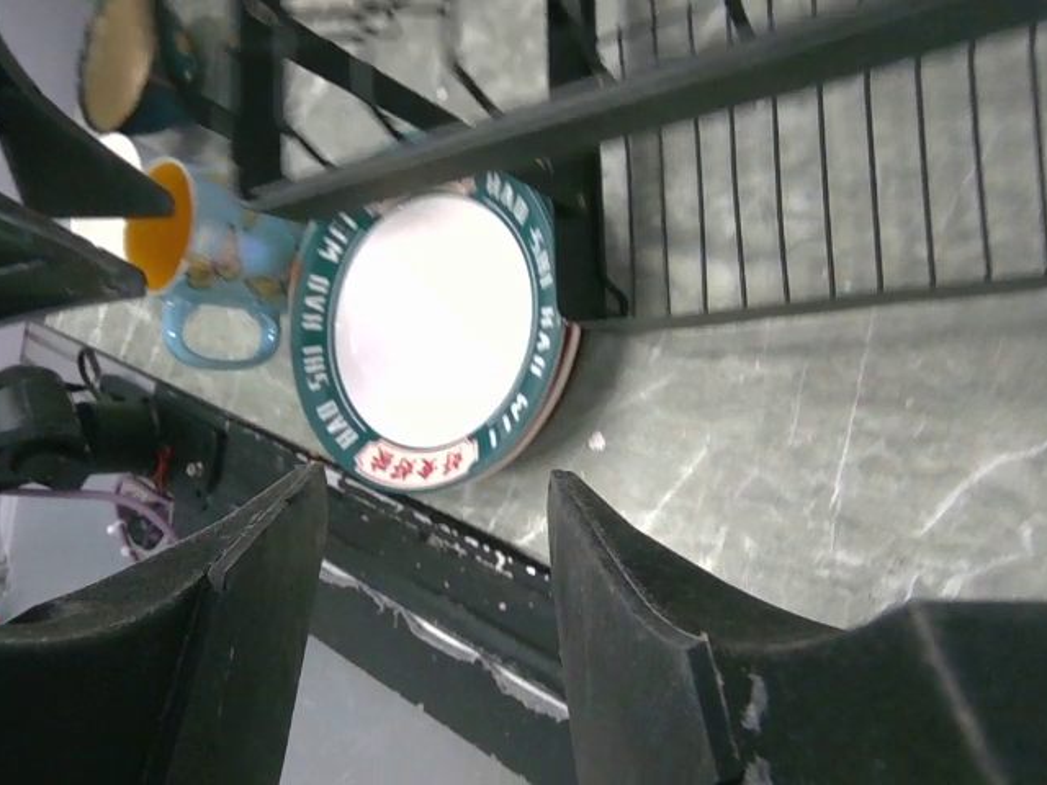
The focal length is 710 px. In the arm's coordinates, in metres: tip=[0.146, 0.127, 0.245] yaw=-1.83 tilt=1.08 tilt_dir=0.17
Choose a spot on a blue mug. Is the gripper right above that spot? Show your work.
Blue mug: at (216, 252)
Where the gripper would land: (757, 453)
Error right in the picture ≈ -0.280 m
Error up in the picture ≈ 0.118 m
Picture right, in the arm's axes = (cos(yaw), sin(yaw)) = (cos(-1.83), sin(-1.83)) = (-0.256, -0.967)
Picture up, in the arm's axes = (-sin(yaw), cos(yaw)) = (0.967, -0.256)
Move = error right × picture right + error up × picture up = -0.280 × (-0.256, -0.967) + 0.118 × (0.967, -0.256) = (0.186, 0.241) m
New position = tip + move = (0.146, 0.127) + (0.186, 0.241) = (0.332, 0.368) m
Distance to move = √(0.186² + 0.241²) = 0.304 m
Lined up (within 0.02 m)? 0.304 ≥ 0.02, so no
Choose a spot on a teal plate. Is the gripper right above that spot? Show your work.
Teal plate: at (404, 470)
Where the gripper would land: (757, 453)
Error right in the picture ≈ -0.180 m
Error up in the picture ≈ -0.012 m
Picture right, in the arm's axes = (cos(yaw), sin(yaw)) = (cos(-1.83), sin(-1.83)) = (-0.256, -0.967)
Picture up, in the arm's axes = (-sin(yaw), cos(yaw)) = (0.967, -0.256)
Move = error right × picture right + error up × picture up = -0.180 × (-0.256, -0.967) + (-0.012) × (0.967, -0.256) = (0.034, 0.177) m
New position = tip + move = (0.146, 0.127) + (0.034, 0.177) = (0.180, 0.304) m
Distance to move = √(0.034² + 0.177²) = 0.180 m
Lined up (within 0.02 m)? 0.180 ≥ 0.02, so no
